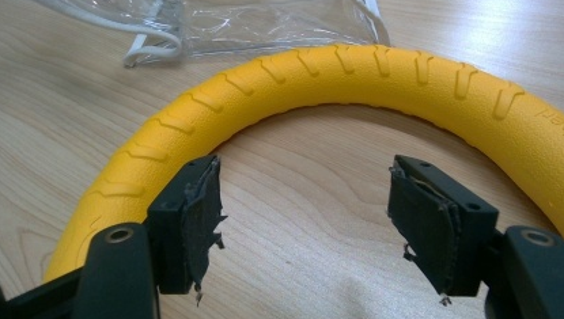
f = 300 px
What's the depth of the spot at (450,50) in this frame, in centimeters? 26.0 centimetres.
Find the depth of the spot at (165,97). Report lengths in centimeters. 25.2 centimetres.
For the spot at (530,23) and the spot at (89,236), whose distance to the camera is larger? The spot at (530,23).
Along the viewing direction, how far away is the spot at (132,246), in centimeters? 6.2 centimetres.
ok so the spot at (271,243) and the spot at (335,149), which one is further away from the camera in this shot The spot at (335,149).
